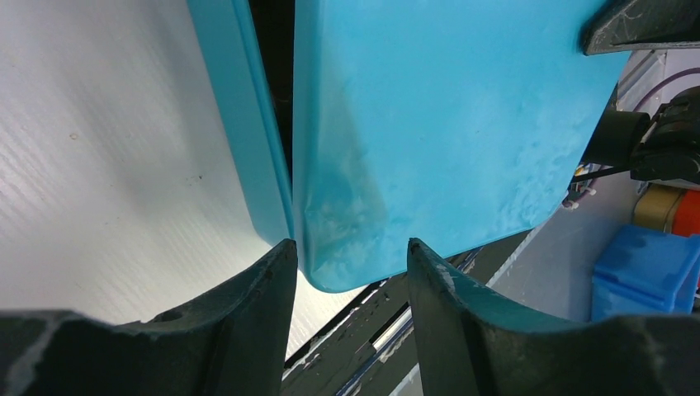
Does the spot at pixel [577, 194] lie farther from the camera than the spot at pixel [26, 305]? yes
Give me the depth of the spot at pixel [214, 102]. 7 inches
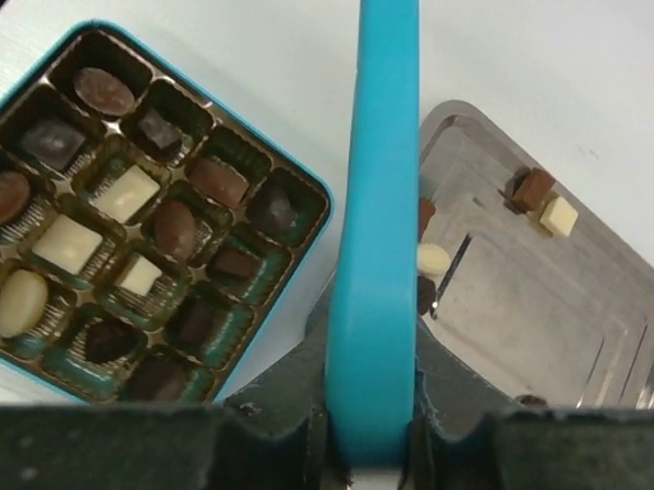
Does the spot at pixel [523, 249] lie farther from the camera than the spot at pixel [391, 79]? yes
Give me the depth of the spot at pixel [645, 364]. 20 inches
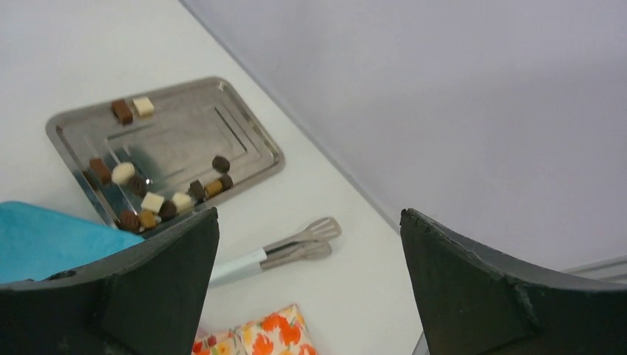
Does the spot at pixel [563, 63] lie farther from the camera than the spot at pixel [320, 282]? no
Give me the depth of the spot at pixel [585, 86]. 17 inches
